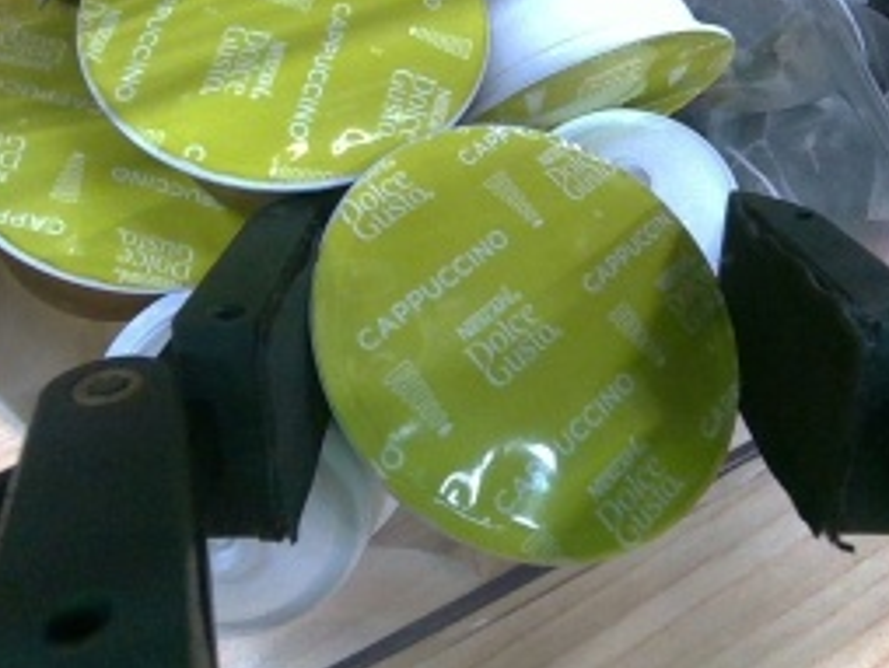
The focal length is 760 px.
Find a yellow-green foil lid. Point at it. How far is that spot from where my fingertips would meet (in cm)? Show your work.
Where the fingertips would meet: at (516, 229), depth ≈ 10.8 cm
Yellow-green foil lid: at (526, 340), depth ≈ 7.6 cm
Forward = object depth - fingertip depth = 7.6 - 10.8 = -3.2 cm
Right of the fingertips ≈ 0.0 cm
Down from the fingertips ≈ 1.2 cm
Straight-line distance = sqrt(forward^2 + right^2 + down^2) = sqrt((-3.2)^2 + 0.0^2 + 1.2^2) = 3.4 cm
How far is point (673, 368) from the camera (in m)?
0.078
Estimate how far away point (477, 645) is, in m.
0.152
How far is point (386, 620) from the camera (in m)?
0.155
